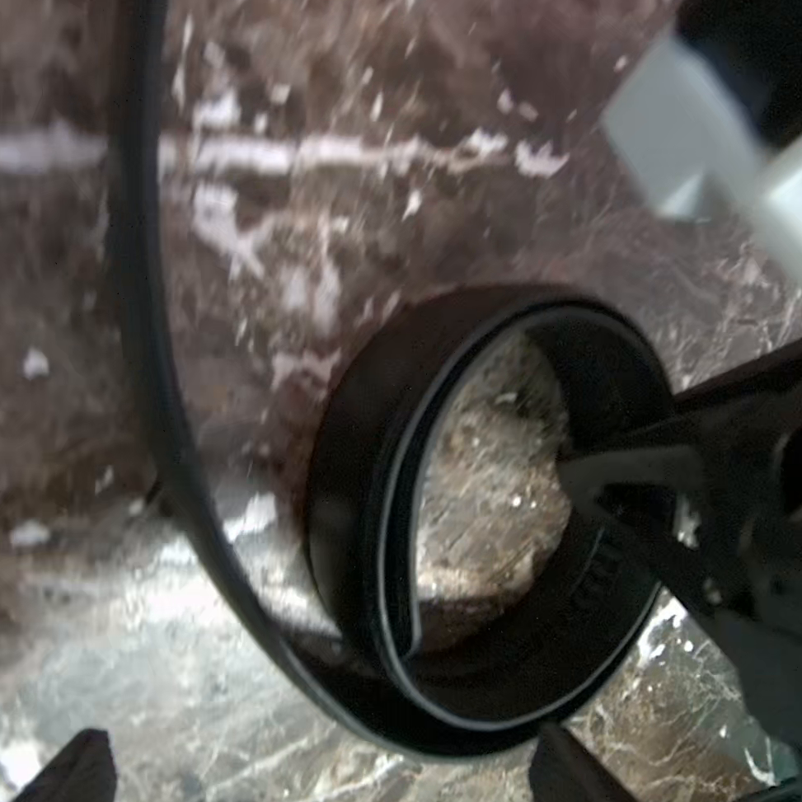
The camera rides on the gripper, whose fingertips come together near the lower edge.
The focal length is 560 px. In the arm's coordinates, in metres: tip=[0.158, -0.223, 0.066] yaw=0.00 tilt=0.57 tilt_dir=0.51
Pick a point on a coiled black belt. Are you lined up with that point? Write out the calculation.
Coiled black belt: pixel (466, 699)
Where the gripper would land: (221, 625)
Gap right in the picture ≈ 0.063 m
Gap up in the picture ≈ -0.029 m
Picture right, in the arm's axes = (cos(yaw), sin(yaw)) = (cos(0.00), sin(0.00)) = (1.000, 0.000)
Picture up, in the arm's axes = (-sin(yaw), cos(yaw)) = (0.000, 1.000)
Move = gap right · picture right + gap up · picture up = 0.063 · (1.000, 0.000) + (-0.029) · (0.000, 1.000) = (0.063, -0.029) m
New position = tip + move = (0.158, -0.223) + (0.063, -0.029) = (0.221, -0.252) m
Length of the move = √(0.063² + (-0.029)²) = 0.069 m
Lined up (within 0.02 m)? 0.069 ≥ 0.02, so no
